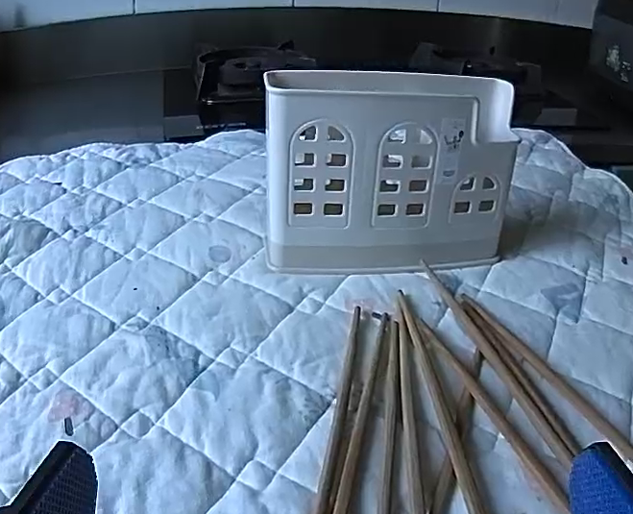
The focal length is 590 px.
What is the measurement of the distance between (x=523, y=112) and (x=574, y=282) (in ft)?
1.945

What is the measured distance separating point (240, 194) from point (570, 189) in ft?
1.196

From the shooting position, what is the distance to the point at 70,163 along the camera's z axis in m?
0.634

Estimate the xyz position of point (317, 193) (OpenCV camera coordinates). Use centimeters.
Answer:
(0.1, -4.6, 42.8)

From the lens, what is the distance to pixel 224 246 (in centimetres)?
48.8

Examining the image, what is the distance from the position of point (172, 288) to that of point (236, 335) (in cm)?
7.7

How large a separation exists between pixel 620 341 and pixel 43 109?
3.042ft

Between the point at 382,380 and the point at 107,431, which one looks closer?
the point at 107,431

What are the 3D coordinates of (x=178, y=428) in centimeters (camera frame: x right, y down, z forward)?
(-7.8, 9.5, 31.5)

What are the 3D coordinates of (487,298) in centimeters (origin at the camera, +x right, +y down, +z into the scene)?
(13.0, 3.1, 43.9)

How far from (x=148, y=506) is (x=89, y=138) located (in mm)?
640

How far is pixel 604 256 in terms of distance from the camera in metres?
0.501

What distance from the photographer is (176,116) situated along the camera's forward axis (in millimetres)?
855

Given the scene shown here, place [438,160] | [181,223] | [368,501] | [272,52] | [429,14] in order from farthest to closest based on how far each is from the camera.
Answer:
[429,14] > [272,52] > [181,223] > [438,160] > [368,501]

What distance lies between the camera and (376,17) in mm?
1196

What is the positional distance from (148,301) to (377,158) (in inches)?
7.62

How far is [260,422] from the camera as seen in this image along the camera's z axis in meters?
0.320

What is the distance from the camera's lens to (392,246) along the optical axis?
0.456m

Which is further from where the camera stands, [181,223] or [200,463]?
[181,223]

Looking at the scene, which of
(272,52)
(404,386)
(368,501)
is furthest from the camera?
(272,52)

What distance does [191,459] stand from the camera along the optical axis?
29.5cm

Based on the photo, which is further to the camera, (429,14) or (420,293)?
(429,14)

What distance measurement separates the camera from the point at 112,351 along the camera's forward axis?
0.367m
